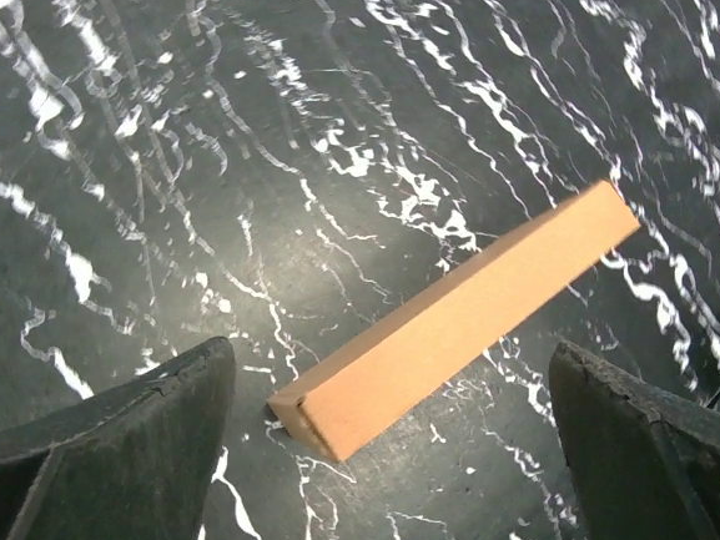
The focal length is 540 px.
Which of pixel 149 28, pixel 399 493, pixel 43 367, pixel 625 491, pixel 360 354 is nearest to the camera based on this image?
pixel 625 491

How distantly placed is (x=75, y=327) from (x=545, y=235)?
270mm

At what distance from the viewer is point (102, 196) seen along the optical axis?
34.4 cm

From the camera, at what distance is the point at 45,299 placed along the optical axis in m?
0.32

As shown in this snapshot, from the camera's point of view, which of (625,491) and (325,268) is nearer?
(625,491)

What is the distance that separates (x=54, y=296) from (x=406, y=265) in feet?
0.72

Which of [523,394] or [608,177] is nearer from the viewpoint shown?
[523,394]

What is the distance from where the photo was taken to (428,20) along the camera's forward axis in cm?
43.2

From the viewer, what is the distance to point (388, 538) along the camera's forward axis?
1.116 feet

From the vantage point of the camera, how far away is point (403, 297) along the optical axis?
0.38m

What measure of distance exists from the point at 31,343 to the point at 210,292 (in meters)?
0.10

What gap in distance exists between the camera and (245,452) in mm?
331

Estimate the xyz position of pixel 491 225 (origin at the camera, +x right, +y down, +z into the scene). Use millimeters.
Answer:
(100, -34, 406)

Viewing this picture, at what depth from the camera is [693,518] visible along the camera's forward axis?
7.2cm

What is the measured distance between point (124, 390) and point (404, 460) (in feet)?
0.92

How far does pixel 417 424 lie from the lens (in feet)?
1.18

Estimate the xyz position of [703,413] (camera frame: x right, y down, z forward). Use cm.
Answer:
(5.8, 2.4, 8.6)

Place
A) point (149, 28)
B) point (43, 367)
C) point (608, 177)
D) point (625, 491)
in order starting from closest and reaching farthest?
1. point (625, 491)
2. point (43, 367)
3. point (149, 28)
4. point (608, 177)

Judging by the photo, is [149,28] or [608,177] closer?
[149,28]

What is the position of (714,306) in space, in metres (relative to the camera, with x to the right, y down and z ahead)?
(0.308, 0.031, 0.443)

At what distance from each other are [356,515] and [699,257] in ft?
1.18

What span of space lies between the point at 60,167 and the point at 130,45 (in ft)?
0.31

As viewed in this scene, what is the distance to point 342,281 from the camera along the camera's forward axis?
1.209ft
